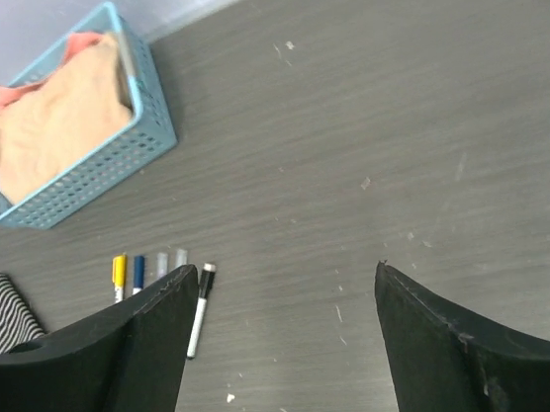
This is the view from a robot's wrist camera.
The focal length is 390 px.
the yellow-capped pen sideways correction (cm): left by 21.9
